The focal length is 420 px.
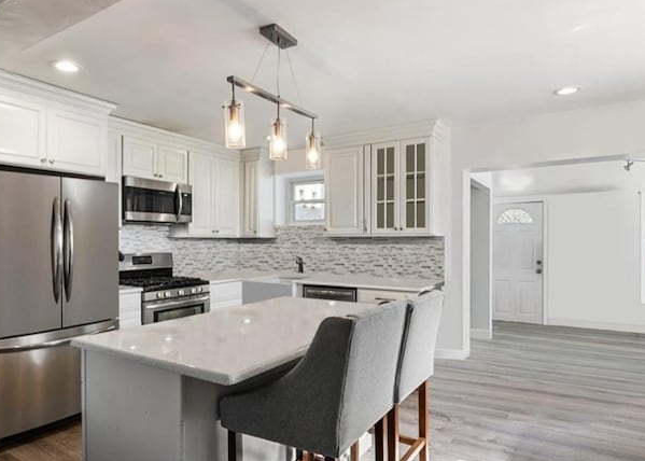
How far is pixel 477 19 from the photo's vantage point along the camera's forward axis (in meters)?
2.16

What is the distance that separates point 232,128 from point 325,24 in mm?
774

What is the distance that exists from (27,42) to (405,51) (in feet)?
6.35

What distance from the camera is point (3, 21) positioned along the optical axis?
1.70 m

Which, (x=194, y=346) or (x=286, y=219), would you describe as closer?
(x=194, y=346)

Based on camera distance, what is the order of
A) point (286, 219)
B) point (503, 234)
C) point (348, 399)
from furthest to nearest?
point (503, 234) → point (286, 219) → point (348, 399)

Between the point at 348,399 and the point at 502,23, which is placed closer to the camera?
the point at 348,399

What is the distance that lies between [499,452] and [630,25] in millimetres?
2458

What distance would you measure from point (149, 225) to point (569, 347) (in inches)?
194

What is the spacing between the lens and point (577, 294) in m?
6.17

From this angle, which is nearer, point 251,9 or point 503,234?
point 251,9

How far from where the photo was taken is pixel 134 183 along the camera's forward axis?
12.2 ft

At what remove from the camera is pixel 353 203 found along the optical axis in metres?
4.44

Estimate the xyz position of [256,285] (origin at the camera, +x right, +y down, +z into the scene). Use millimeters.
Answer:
(-684, 577, 4359)

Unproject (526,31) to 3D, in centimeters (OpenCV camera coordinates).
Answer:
(109, -107, 230)

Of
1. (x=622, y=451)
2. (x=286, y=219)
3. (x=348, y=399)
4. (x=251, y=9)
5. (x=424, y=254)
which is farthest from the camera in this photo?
(x=286, y=219)

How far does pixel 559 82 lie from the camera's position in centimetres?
308

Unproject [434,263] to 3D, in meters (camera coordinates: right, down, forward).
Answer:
(1.15, 0.34, 4.36)

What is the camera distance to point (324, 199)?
16.1 feet

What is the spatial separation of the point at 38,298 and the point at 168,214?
159 centimetres

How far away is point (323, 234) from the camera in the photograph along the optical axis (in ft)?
15.6

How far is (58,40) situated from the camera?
2322 millimetres

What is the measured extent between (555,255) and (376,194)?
3588 mm
